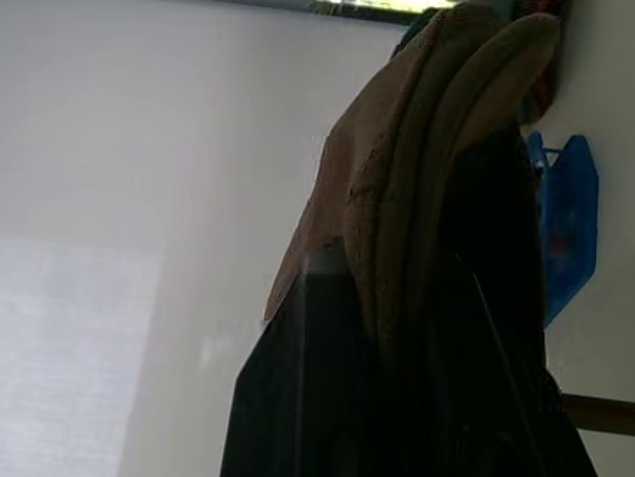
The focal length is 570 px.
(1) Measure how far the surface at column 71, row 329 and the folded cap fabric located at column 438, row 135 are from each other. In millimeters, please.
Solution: Approx. 779 mm
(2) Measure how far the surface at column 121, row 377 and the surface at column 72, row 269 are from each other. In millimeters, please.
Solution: Approx. 165 mm
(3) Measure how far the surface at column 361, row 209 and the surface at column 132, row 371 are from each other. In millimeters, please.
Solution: Approx. 744 mm
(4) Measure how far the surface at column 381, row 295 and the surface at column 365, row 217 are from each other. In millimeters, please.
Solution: Approx. 10 mm
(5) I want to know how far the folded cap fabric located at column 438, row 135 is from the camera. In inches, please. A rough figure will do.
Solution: Approx. 3 in
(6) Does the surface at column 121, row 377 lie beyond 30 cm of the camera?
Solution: Yes
